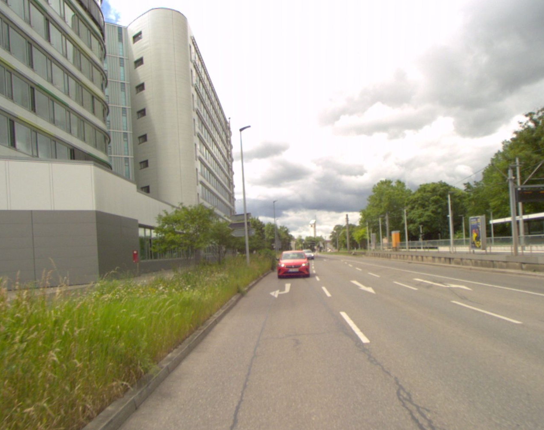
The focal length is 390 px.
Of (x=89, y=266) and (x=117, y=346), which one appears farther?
(x=89, y=266)

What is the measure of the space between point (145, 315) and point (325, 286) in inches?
493

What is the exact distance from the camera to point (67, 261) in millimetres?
18598

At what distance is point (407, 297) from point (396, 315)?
3662 millimetres

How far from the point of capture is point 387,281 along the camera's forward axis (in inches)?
743

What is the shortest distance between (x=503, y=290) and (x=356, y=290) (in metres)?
5.35

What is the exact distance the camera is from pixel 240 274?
1667 cm

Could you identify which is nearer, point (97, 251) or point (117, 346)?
point (117, 346)

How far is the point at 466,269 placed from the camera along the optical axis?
73.7 feet

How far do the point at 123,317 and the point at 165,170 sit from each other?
1794 inches

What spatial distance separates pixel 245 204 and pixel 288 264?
4274mm

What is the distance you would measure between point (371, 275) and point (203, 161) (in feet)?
128

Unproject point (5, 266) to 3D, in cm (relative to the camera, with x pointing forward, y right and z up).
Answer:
(1747, -1156, -231)

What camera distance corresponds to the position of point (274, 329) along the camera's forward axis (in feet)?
26.3

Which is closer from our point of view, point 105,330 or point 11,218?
point 105,330

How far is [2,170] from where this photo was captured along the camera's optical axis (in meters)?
17.9

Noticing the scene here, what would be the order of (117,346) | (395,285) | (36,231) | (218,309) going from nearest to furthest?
(117,346), (218,309), (395,285), (36,231)

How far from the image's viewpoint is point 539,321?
8053mm

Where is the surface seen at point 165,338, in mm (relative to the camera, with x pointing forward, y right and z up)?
(5353, -1455, -1722)

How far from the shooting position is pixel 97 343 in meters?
4.09

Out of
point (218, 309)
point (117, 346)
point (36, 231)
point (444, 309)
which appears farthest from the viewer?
point (36, 231)

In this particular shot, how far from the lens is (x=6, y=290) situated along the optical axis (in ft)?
56.9

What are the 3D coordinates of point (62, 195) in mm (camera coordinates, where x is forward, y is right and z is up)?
(18883, -9719, 846)
